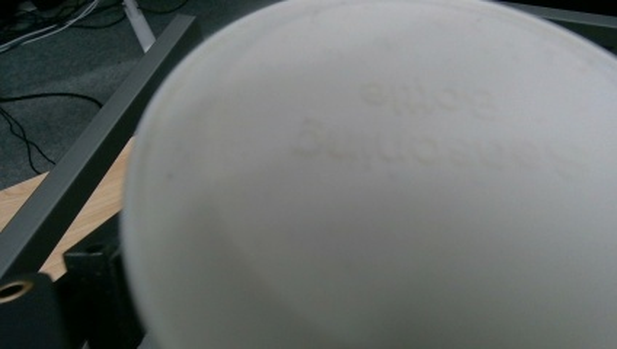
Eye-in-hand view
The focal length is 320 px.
> does the camera sit more than 3 meters from pixel (51,99)
A: No
B: Yes
A
> Find the distance between pixel (92,93) and the camera.
A: 15.26 meters
B: 3.40 meters
C: 7.20 meters
D: 1.60 meters
D
> Could you estimate how far pixel (25,16) is from the camera?
A: 4.11 meters
B: 8.81 meters
C: 18.88 meters
D: 1.91 meters
D
> How far back from the lens is pixel (18,167)?
A: 0.73 meters
B: 1.36 meters
B
> What's the z-distance of pixel (131,28) from the camera?
A: 1.92 meters
B: 1.15 meters
A
> how far away is pixel (16,55) from the camera in this shot
A: 1.75 meters
B: 3.11 meters
A
> What is the distance between the camera and pixel (590,19)?
A: 0.27 meters
B: 0.13 meters
A
